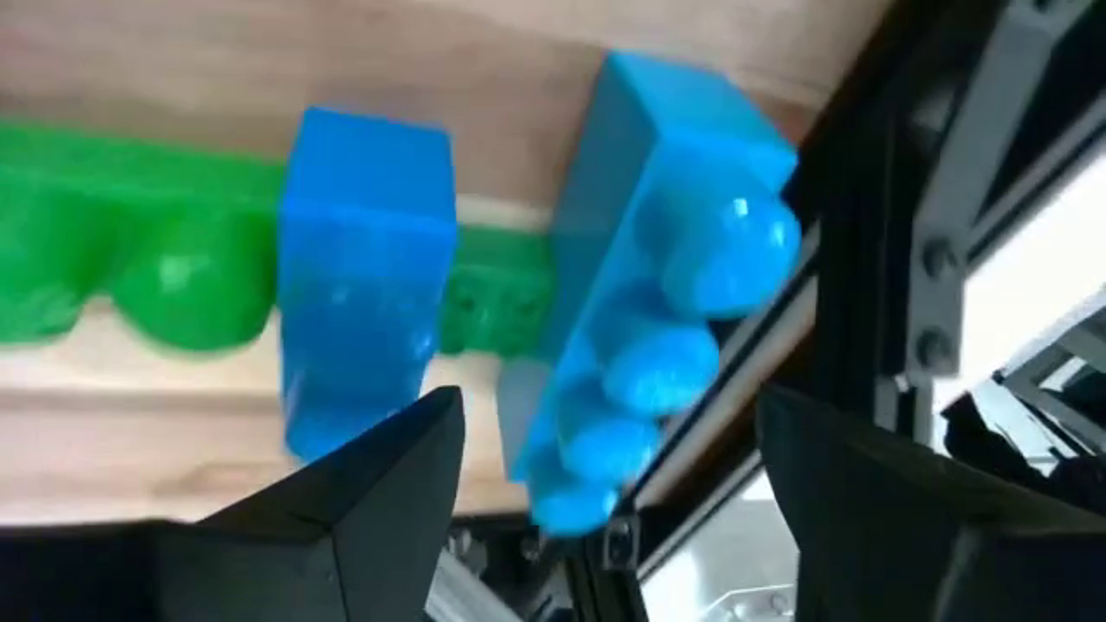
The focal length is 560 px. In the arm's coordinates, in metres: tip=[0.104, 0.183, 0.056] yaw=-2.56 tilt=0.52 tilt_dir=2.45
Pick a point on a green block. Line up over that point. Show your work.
Green block: pixel (139, 242)
Spot straight below the gripper: (590, 303)
Error right in the picture ≈ -0.086 m
Error up in the picture ≈ 0.024 m
Picture right, in the arm's axes = (cos(yaw), sin(yaw)) = (cos(-2.56), sin(-2.56)) = (-0.836, -0.549)
Picture up, in the arm's axes = (-sin(yaw), cos(yaw)) = (0.549, -0.836)
Move = error right × picture right + error up × picture up = -0.086 × (-0.836, -0.549) + 0.024 × (0.549, -0.836) = (0.085, 0.027) m
Goal = tip + move = (0.104, 0.183) + (0.085, 0.027) = (0.189, 0.210) m
Length of the move = √(0.085² + 0.027²) = 0.089 m
Lined up to begin with (within 0.02 m)? 0.089 ≥ 0.02, so no
